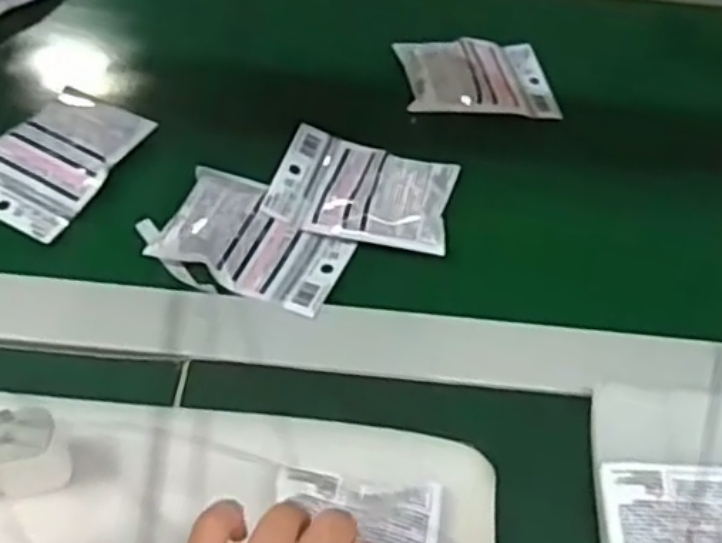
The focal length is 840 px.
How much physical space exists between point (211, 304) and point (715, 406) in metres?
0.34

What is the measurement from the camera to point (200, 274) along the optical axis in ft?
1.96

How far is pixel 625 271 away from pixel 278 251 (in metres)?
0.37

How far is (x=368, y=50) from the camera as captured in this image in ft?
2.79

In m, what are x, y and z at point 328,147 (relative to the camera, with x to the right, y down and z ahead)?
(-0.026, -0.098, 0.661)

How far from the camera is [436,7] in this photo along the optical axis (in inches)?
33.23

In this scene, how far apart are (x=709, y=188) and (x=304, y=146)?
39.0 cm

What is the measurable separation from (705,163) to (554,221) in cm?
15.1

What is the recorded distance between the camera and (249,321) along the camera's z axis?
0.57m

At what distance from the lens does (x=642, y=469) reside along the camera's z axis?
19.79 inches

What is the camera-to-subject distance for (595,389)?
536mm

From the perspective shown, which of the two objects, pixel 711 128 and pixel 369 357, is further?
pixel 711 128

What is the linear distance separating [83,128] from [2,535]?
0.995 ft

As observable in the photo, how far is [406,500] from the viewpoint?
0.47m

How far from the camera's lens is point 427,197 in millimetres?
619

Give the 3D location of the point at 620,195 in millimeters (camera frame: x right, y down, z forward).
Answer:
(253, -74, 811)

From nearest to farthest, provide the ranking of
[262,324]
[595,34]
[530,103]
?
[262,324], [530,103], [595,34]

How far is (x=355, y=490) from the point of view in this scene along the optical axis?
47.5 centimetres

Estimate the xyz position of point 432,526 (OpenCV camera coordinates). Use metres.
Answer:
(0.040, 0.142, 0.470)

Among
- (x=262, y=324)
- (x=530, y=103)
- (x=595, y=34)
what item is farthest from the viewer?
(x=595, y=34)

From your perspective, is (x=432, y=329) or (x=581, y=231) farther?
(x=581, y=231)

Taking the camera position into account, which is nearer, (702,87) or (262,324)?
(262,324)

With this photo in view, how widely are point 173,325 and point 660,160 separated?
0.49 meters
